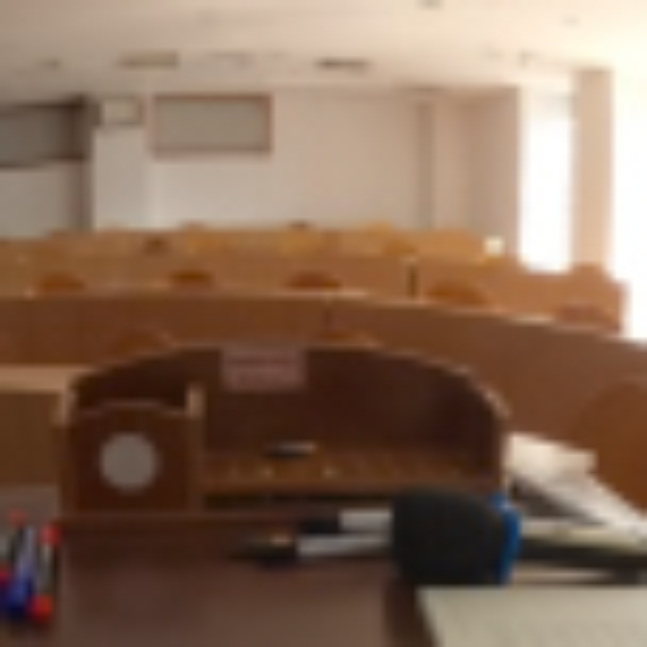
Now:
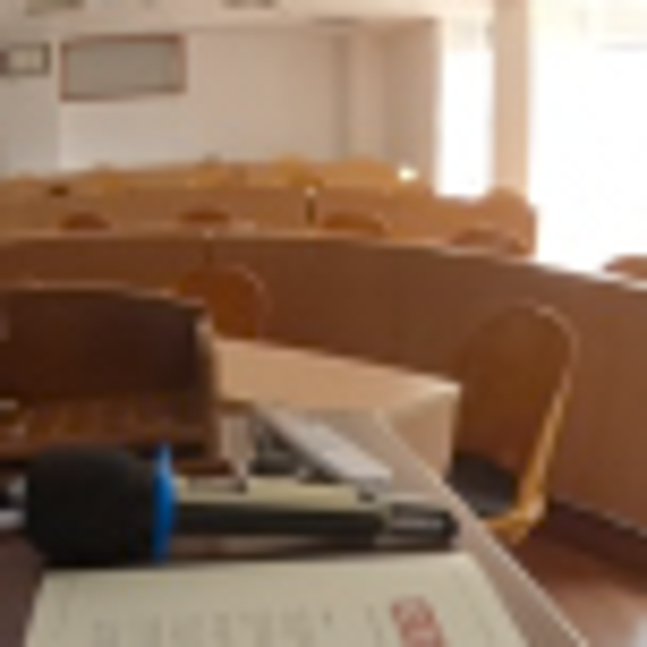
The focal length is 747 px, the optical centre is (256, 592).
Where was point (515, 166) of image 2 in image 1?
[597, 240]
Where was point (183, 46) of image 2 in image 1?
[270, 106]
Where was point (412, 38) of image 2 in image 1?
[495, 107]
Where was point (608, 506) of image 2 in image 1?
out of view
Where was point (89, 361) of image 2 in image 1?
[376, 415]
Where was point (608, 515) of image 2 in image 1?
out of view
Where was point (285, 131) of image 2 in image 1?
[370, 197]
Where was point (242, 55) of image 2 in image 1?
[330, 119]
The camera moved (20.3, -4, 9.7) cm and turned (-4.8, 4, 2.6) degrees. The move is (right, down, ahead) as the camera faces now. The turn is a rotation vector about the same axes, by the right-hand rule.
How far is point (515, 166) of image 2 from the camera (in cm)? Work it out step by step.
In image 1: (597, 240)
Lens distortion: too large to triangulate
Estimated depth ≈ 461.9 cm
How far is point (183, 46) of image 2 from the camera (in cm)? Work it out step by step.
In image 1: (270, 106)
Lens distortion: too large to triangulate
Estimated depth ≈ 547.0 cm
